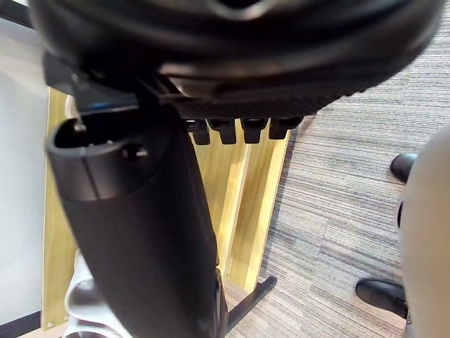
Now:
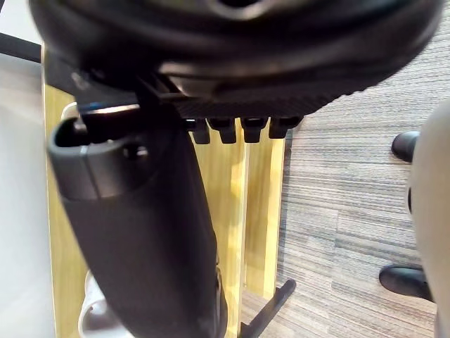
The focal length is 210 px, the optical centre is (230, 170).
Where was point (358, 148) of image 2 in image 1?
[357, 162]
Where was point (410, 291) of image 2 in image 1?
[383, 304]
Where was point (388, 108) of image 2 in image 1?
[394, 126]
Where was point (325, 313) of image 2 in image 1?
[300, 312]
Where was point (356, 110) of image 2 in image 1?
[362, 124]
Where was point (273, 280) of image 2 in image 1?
[255, 275]
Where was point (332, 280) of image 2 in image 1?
[312, 283]
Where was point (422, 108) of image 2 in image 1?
[427, 132]
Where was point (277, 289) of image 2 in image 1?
[258, 283]
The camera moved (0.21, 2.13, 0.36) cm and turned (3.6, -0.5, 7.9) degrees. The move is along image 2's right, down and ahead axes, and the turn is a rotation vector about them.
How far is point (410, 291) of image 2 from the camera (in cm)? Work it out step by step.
In image 1: (383, 304)
Lens distortion: small
Corrected for the turn = (383, 304) rotated by (-3.6, 0.5, -7.9) degrees = (411, 300)
Parallax in y = 300 - 291 = 9 px, too small to triangulate
Depth ≈ 44.6 cm
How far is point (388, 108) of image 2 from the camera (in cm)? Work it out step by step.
In image 1: (394, 126)
Lens distortion: small
Corrected for the turn = (394, 126) rotated by (-3.6, 0.5, -7.9) degrees = (388, 117)
Parallax in y = 117 - 108 = 9 px, too small to triangulate
Depth ≈ 47.8 cm
